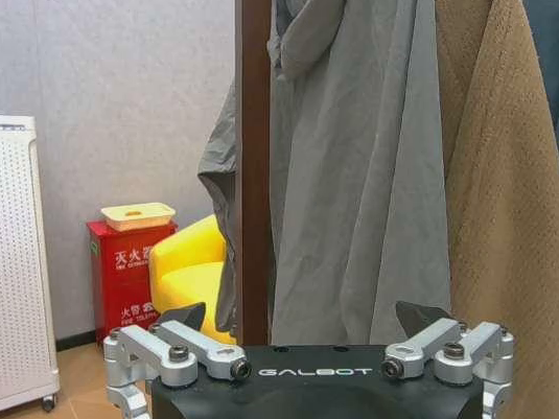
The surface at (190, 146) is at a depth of 217.6 centimetres.
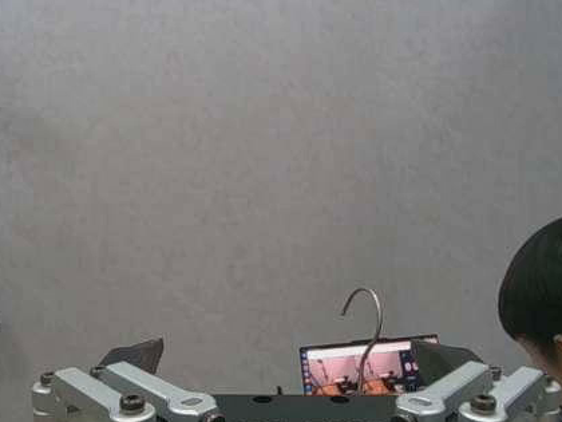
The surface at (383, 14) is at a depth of 153.9 centimetres.
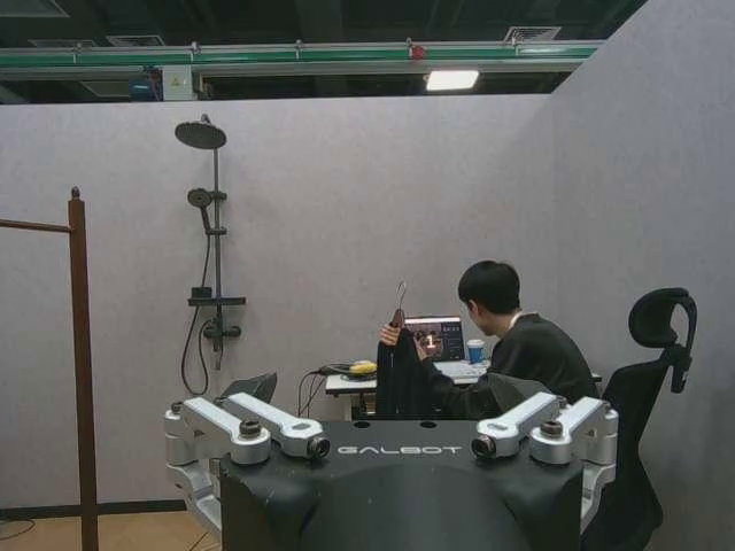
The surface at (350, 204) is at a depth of 244.8 centimetres.
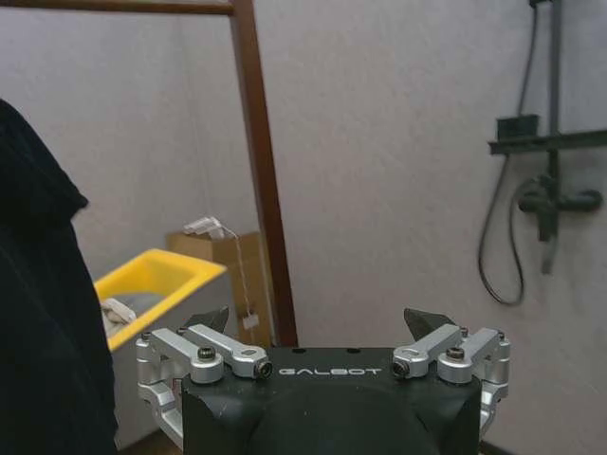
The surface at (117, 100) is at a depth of 210.0 centimetres.
